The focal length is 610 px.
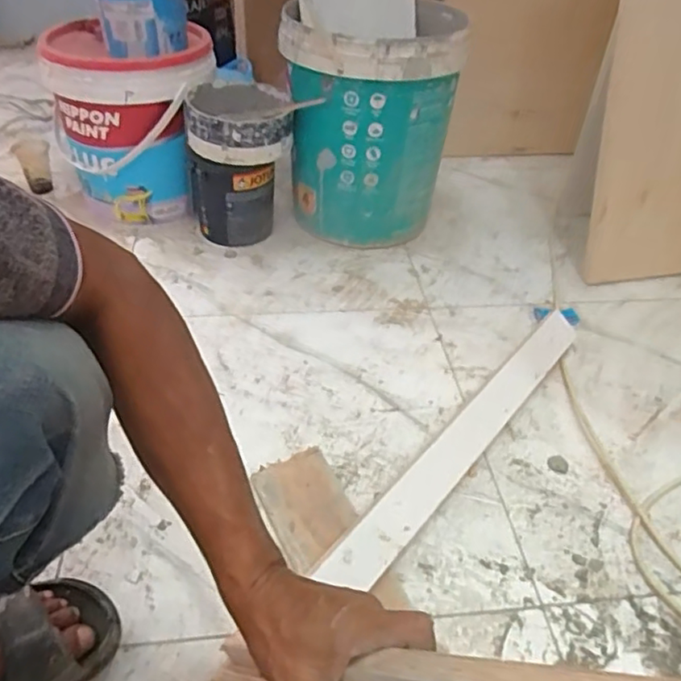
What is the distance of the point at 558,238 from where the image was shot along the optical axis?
1174mm

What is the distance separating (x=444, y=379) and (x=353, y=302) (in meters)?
0.207

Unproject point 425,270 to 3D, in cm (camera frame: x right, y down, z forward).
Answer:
(14.9, -12.6, 108.0)

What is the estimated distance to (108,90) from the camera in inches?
36.85

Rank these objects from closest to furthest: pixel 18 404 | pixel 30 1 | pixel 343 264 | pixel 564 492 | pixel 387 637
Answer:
pixel 18 404 → pixel 387 637 → pixel 564 492 → pixel 343 264 → pixel 30 1

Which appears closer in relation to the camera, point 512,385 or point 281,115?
point 512,385

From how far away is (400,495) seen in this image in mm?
686

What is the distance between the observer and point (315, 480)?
2.404 feet

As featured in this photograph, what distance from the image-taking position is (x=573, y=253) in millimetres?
1157

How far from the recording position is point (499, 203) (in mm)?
1297

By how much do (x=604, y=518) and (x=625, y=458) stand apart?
103 millimetres

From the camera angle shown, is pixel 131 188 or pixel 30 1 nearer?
pixel 131 188

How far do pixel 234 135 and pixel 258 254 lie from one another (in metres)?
0.223

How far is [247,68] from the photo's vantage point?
1.279m

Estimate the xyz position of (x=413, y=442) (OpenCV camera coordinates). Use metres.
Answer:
(0.094, 0.131, 0.792)

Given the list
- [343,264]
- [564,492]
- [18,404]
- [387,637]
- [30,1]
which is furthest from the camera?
[30,1]

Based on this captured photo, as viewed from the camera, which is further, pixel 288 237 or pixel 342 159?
pixel 288 237

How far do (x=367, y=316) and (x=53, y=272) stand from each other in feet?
2.200

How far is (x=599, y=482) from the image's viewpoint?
767 mm

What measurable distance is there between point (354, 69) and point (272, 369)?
0.456 meters

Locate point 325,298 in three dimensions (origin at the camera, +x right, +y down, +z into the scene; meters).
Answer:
(-0.026, -0.070, 1.002)

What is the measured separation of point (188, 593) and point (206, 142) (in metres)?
0.658

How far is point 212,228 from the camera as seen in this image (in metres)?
1.098
